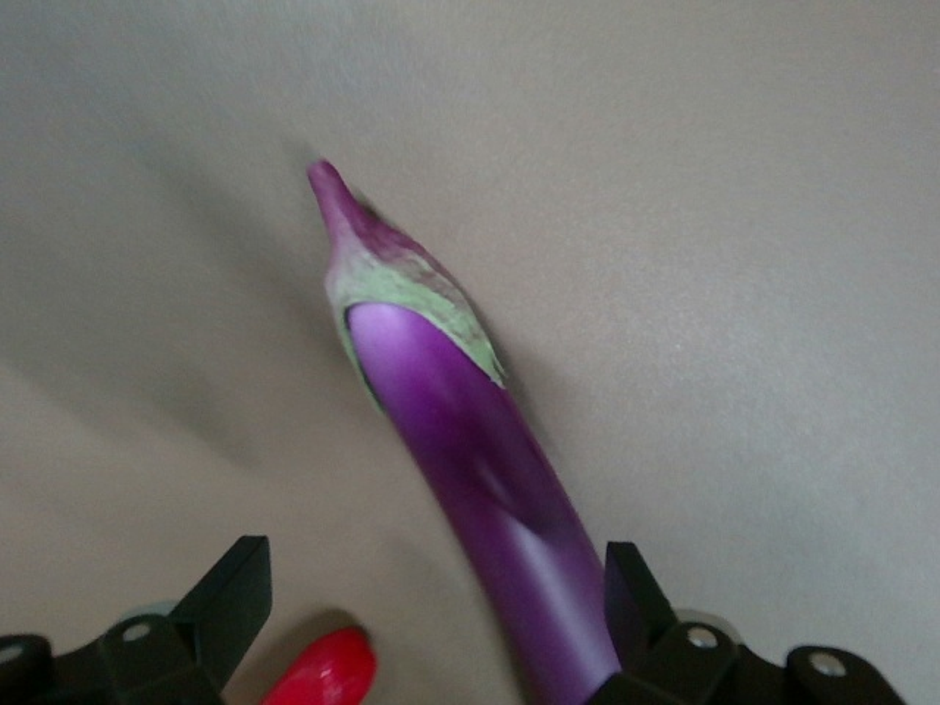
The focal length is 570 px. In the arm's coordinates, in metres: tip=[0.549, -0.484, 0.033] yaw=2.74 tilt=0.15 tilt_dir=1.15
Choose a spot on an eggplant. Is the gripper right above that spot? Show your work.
Eggplant: at (486, 469)
Spot straight below the gripper: (444, 519)
Offset right in the image ≈ 0.015 m
Offset up in the image ≈ 0.025 m
Image right, in the arm's axes = (cos(yaw), sin(yaw)) = (cos(2.74), sin(2.74)) = (-0.920, 0.391)
Image up, in the arm's axes = (-sin(yaw), cos(yaw)) = (-0.391, -0.920)
Move = offset right * image right + offset up * image up = 0.015 * (-0.920, 0.391) + 0.025 * (-0.391, -0.920) = (-0.024, -0.017) m
Target = tip + move = (0.549, -0.484) + (-0.024, -0.017) = (0.525, -0.501) m
Length of the move = sqrt((-0.024)^2 + (-0.017)^2) = 0.029 m
Lined up (within 0.02 m)? 0.029 >= 0.02, so no
